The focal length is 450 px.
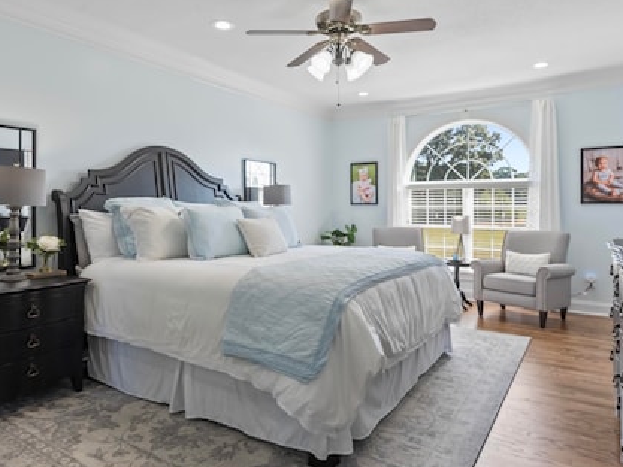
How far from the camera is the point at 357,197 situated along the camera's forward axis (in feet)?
22.1

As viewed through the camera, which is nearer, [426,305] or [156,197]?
[426,305]

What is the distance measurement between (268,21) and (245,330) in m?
2.48

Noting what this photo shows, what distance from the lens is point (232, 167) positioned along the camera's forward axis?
16.3ft

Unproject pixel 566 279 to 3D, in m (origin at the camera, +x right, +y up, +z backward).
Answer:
(2.59, -0.47, -4.76)

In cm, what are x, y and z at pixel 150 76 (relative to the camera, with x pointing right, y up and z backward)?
(-149, 144, -402)

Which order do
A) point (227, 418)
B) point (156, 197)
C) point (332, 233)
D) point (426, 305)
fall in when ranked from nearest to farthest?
point (227, 418), point (426, 305), point (156, 197), point (332, 233)

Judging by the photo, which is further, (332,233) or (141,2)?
(332,233)

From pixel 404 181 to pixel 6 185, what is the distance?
495cm

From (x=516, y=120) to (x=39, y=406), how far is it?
5.70 metres

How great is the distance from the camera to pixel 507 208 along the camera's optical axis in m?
5.84

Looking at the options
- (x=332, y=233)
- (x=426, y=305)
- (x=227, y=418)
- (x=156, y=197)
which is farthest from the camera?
(x=332, y=233)

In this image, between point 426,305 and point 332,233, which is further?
point 332,233

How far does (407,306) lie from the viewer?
269 cm

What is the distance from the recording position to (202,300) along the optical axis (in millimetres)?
2427

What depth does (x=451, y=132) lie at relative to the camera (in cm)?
619

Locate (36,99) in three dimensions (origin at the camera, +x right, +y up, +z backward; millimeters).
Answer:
(-2016, 986, -3159)

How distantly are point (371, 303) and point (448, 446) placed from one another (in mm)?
820

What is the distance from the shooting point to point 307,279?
2.27 meters

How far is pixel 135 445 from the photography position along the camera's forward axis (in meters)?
2.23

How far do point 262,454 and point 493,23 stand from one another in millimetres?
3557

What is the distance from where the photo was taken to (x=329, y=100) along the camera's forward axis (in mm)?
6215

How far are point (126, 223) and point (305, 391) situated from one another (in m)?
2.00
